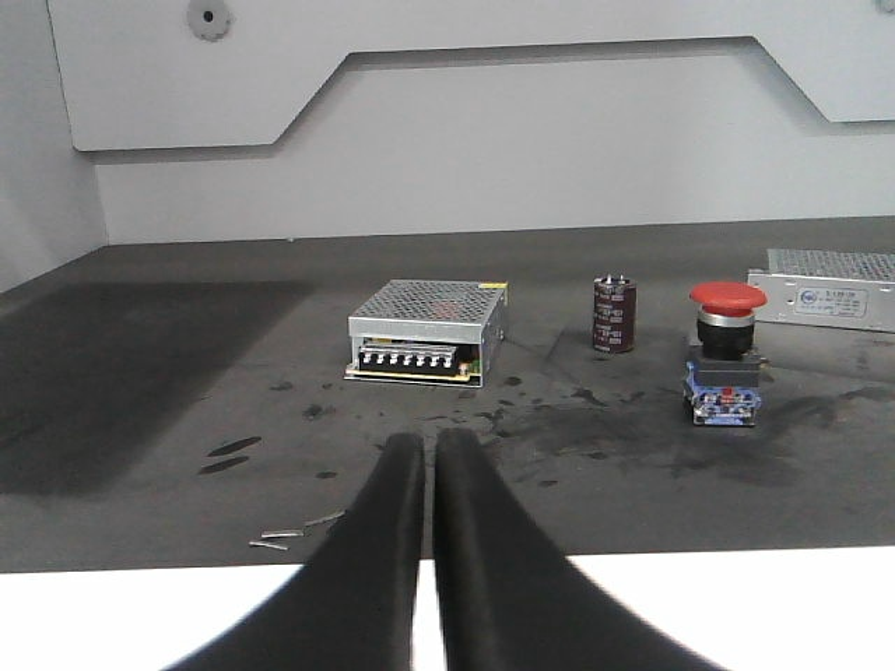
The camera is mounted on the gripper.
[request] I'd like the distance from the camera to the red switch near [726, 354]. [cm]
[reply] 38.7
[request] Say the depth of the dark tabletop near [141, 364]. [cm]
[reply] 52.8
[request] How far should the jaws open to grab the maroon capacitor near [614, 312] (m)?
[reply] 0.029
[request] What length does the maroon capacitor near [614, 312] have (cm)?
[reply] 5.6
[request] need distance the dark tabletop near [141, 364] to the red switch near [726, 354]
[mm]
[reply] 408
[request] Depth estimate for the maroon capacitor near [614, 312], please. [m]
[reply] 0.502
